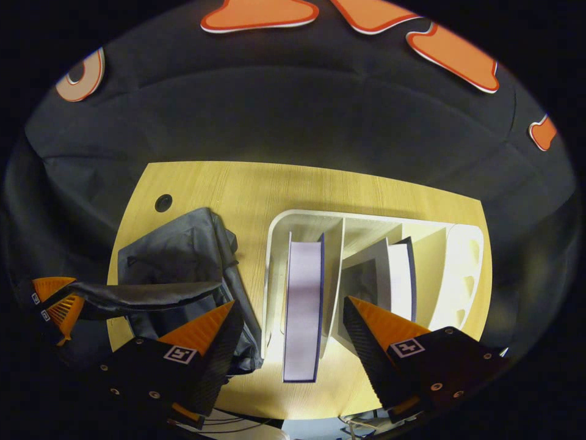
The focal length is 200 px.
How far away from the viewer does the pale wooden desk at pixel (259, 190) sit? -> 17.5 inches.
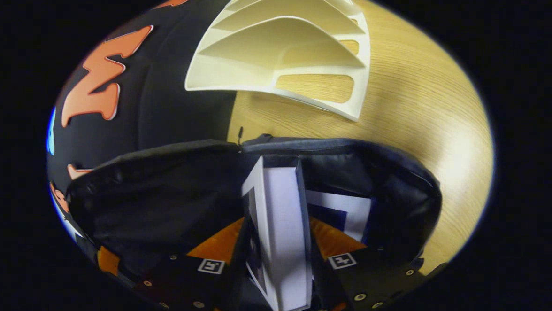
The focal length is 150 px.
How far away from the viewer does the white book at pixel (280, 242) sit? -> 3.2 inches.
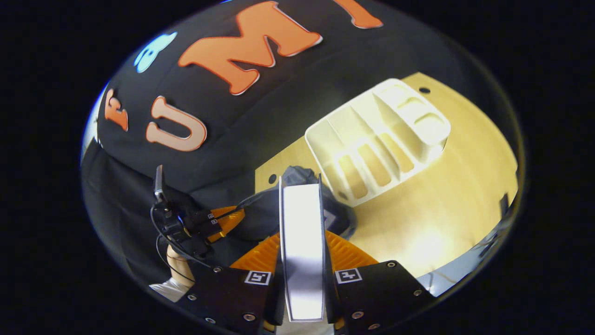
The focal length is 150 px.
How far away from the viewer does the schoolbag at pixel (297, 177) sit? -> 21.9 inches.
